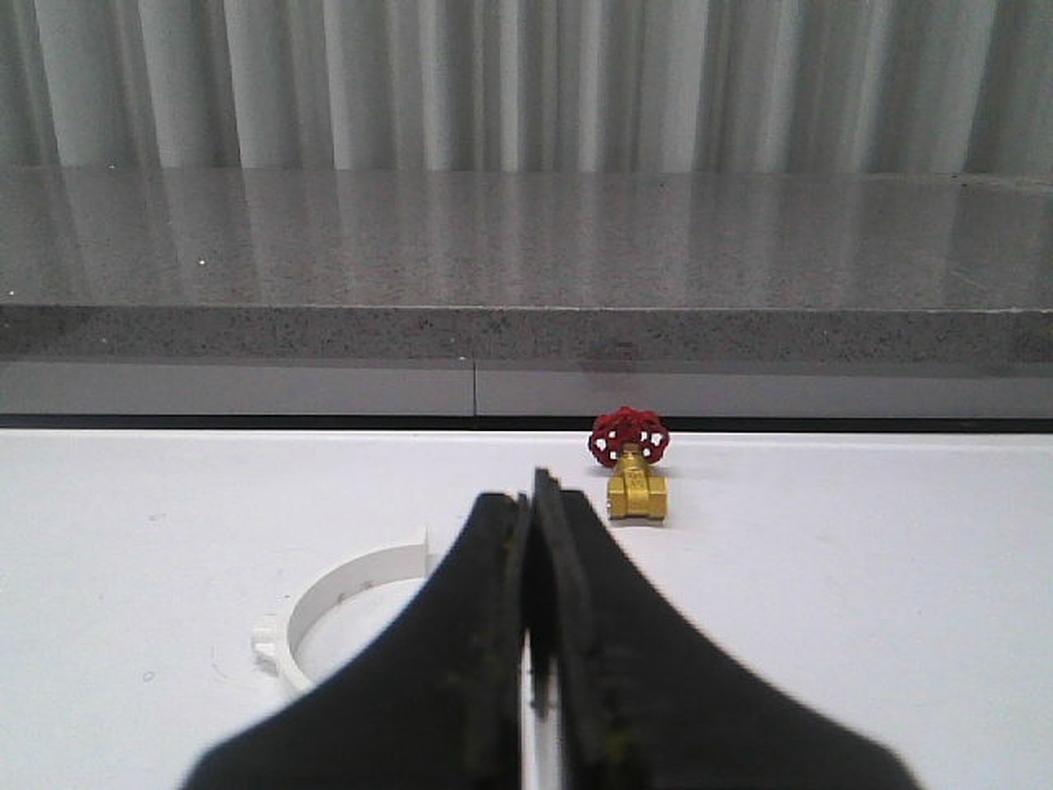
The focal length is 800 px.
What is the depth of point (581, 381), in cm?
59.1
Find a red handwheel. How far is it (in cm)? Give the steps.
Position in the image: (627, 427)
Opposite edges: (589, 439), (667, 432)
Apparent size = √((667 - 589)² + (439 - 432)²) = 78 px
True size ≈ 5.2 cm
Distance = focal length · true size / apparent size = 800 · 5.2 / 78 = 53.3 cm
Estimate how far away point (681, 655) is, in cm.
7.6
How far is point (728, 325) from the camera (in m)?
0.552
